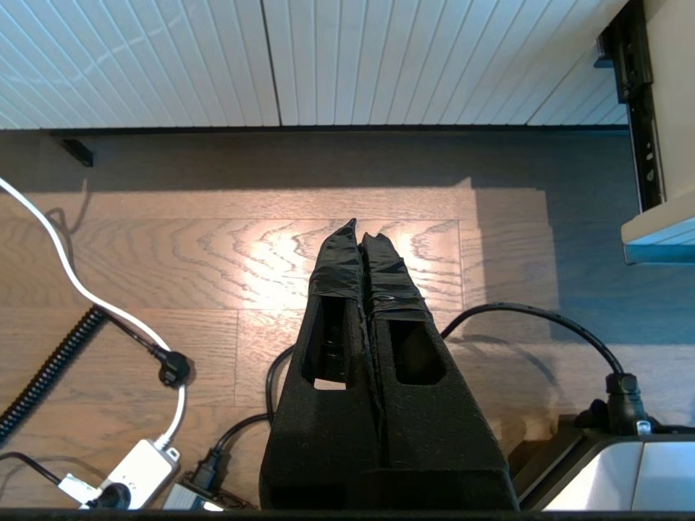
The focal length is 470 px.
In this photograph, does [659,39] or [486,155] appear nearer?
[659,39]

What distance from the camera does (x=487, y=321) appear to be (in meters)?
0.66

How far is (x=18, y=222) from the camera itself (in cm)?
63.3

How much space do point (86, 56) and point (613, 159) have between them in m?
0.70

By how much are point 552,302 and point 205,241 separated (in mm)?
485

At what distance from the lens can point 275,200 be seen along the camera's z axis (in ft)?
2.21

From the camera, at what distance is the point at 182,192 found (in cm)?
66.4

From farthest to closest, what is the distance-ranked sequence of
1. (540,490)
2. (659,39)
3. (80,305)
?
1. (80,305)
2. (540,490)
3. (659,39)

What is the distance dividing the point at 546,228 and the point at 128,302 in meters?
0.59

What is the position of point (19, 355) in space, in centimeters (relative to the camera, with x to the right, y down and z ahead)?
(-44.1, 12.8, 60.2)

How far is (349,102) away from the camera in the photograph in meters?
0.53

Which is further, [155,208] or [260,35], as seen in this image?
[155,208]

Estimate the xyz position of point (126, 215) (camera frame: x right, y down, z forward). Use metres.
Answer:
(-0.313, -0.063, 0.649)

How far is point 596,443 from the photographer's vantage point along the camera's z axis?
46.6cm

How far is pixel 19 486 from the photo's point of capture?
563 millimetres

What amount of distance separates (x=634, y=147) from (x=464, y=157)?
316 mm

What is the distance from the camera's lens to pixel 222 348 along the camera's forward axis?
2.035ft

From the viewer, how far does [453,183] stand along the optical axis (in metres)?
0.70

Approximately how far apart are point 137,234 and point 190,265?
3.52 inches

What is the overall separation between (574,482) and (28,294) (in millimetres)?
688

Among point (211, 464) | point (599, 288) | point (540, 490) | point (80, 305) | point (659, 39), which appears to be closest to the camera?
point (659, 39)

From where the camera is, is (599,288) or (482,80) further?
(599,288)

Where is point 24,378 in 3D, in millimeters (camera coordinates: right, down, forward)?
(-431, 157, 597)
